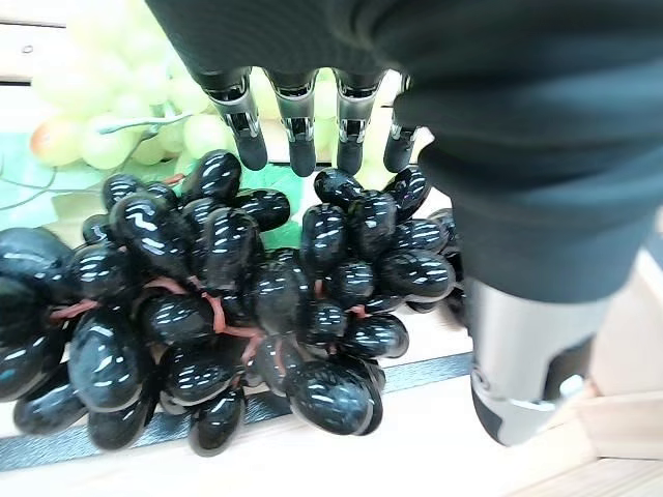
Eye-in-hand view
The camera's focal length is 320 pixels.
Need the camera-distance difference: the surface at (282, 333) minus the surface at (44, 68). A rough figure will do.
-0.04 metres
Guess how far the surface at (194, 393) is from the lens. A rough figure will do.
0.11 metres
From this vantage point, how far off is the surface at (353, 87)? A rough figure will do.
0.12 metres
